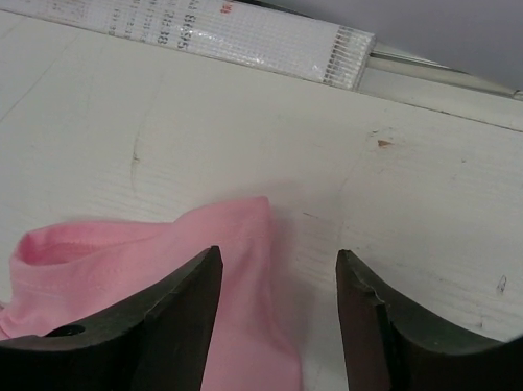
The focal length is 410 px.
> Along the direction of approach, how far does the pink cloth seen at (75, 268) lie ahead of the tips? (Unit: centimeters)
2.8
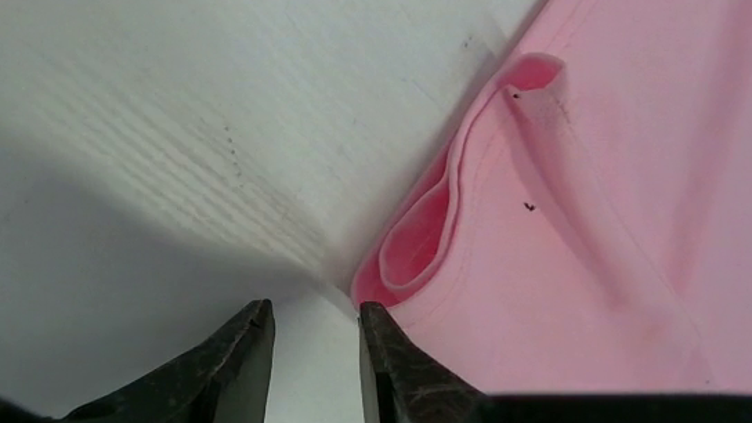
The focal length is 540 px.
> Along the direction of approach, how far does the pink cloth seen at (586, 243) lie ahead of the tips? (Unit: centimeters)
6.2
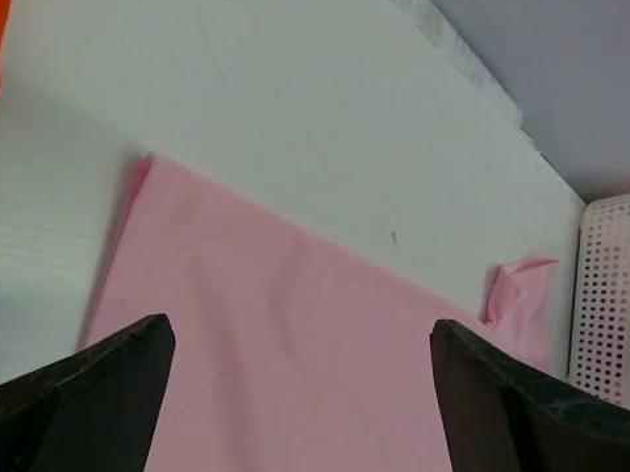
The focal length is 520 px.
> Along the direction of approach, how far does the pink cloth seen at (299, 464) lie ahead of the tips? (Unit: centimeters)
2.7
